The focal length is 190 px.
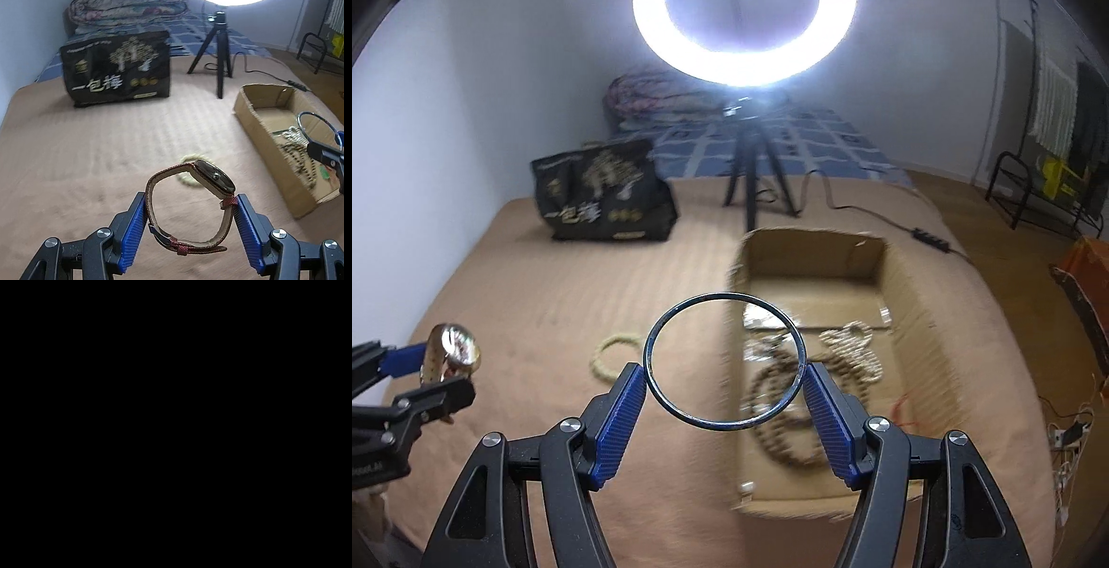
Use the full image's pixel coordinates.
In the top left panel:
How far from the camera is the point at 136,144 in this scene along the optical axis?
12.64 inches

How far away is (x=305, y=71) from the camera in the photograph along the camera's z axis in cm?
138.7

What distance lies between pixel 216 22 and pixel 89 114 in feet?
1.116

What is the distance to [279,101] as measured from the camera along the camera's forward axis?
0.383 m

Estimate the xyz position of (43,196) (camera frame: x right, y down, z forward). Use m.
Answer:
(-0.216, 0.089, 0.244)

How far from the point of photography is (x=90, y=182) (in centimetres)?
26.8

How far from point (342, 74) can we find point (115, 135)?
8.940ft

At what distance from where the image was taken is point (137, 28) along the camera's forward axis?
871 mm

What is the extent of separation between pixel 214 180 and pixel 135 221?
0.051 m

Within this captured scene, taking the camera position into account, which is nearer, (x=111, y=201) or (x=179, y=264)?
(x=179, y=264)

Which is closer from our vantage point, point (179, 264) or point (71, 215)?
point (179, 264)

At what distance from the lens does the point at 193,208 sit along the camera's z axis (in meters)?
0.245

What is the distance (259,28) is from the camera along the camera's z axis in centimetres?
152.2

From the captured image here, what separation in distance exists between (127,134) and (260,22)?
6.223 feet

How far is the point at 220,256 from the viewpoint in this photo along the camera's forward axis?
19.8 centimetres

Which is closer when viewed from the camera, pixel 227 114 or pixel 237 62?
pixel 227 114

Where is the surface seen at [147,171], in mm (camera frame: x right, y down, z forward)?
(-38, 49, 284)
